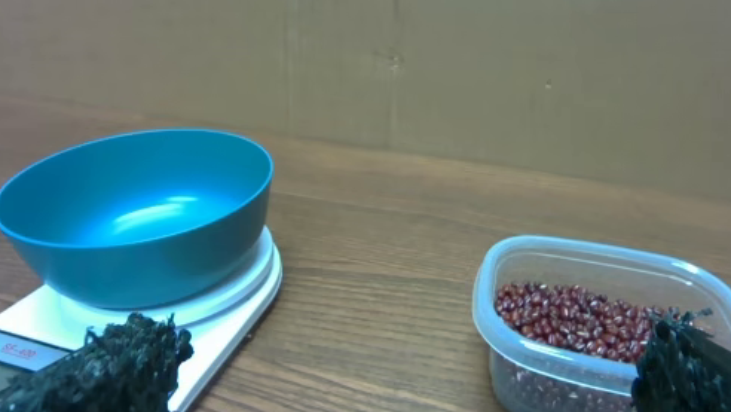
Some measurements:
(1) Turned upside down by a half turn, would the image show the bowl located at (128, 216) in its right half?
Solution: yes
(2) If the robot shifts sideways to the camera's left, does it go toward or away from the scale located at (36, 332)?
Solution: toward
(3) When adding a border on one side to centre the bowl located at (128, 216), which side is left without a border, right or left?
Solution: right
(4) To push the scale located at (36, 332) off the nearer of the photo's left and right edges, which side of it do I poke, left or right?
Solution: right
